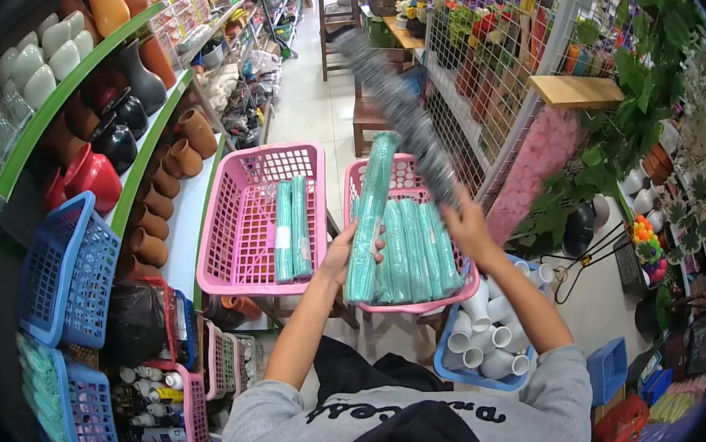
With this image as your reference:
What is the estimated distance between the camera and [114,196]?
1.508 feet

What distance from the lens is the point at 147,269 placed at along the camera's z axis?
0.70m

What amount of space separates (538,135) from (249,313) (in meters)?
1.32

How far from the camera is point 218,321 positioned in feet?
3.27

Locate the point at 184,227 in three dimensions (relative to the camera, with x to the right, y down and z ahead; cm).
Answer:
(-67.0, 3.5, 89.2)

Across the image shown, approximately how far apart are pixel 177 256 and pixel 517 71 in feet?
4.26

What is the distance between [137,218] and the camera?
722 millimetres

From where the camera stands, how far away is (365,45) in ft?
0.93

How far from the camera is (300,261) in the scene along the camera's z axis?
640 millimetres

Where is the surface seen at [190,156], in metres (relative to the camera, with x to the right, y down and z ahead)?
(-0.690, -0.265, 0.940)

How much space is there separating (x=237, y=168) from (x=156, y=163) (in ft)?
1.54

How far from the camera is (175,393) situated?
49.7cm

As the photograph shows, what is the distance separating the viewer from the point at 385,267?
26.79 inches

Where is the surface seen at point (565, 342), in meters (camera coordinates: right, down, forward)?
(0.333, 0.197, 0.278)

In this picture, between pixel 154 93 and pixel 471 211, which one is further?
pixel 154 93

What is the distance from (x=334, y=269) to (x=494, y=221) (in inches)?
25.50

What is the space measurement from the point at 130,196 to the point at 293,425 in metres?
0.65

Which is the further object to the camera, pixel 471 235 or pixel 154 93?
pixel 154 93

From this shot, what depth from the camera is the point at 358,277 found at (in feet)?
1.33

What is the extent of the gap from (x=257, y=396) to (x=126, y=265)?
2.699ft
